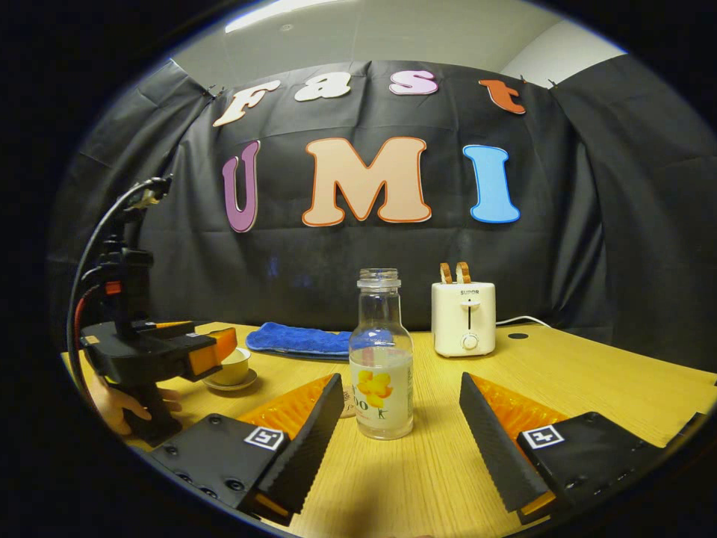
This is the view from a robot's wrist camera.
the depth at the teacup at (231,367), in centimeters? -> 26.6 cm.
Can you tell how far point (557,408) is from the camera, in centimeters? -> 13.7 cm.
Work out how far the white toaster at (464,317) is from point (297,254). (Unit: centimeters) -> 52.3 cm.
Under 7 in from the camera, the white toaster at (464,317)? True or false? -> False.
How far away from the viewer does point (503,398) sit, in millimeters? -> 81 mm.
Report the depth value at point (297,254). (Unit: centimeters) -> 69.8 cm.
